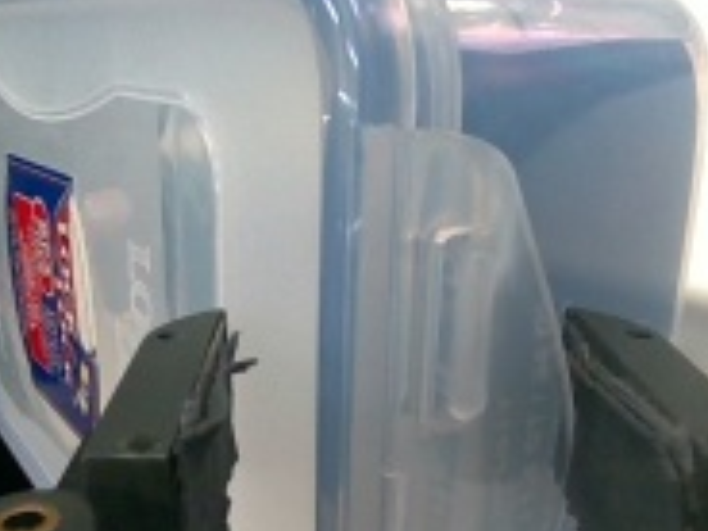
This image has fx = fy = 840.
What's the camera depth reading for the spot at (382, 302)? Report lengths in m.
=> 0.089
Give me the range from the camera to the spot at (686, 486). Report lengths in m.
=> 0.074
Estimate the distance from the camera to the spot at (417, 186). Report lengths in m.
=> 0.088
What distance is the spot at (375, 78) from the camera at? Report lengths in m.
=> 0.086
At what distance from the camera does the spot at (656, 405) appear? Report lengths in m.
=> 0.081
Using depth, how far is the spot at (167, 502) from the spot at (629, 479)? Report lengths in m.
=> 0.046
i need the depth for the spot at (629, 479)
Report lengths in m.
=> 0.084
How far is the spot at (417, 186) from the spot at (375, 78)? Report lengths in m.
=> 0.012
